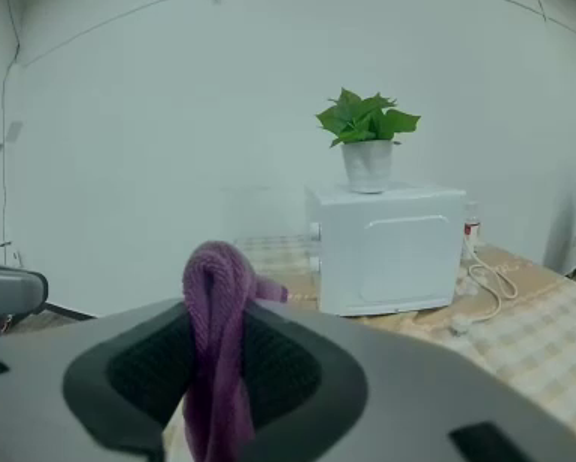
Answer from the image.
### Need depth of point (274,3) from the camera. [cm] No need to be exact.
84 centimeters

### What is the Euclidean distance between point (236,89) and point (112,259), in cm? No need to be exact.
127 centimeters

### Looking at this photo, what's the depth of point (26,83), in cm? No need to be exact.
71 centimeters

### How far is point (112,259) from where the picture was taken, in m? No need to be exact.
1.15 meters

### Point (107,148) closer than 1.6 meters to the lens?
yes

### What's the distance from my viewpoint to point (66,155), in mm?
929 millimeters

